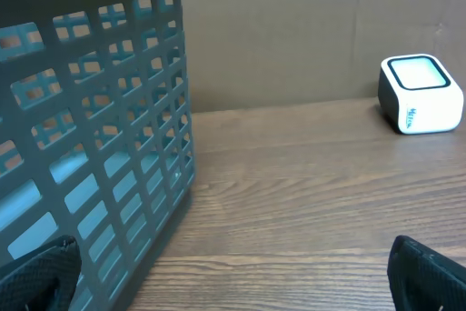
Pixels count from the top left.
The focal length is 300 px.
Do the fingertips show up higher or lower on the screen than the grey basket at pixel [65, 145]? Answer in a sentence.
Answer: The fingertips are lower in the picture.
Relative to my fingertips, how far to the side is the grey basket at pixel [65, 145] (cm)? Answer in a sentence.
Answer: With respect to the gripper tips, the lateral displacement of the grey basket at pixel [65, 145] is 9.1 cm left.
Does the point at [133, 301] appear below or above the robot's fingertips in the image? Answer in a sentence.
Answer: In the image, the point at [133, 301] is below the robot's fingertips.
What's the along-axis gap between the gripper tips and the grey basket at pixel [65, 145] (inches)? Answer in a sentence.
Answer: Moving straight along its axis, the tool tip reaches the level of the grey basket at pixel [65, 145] after 3.0 in.
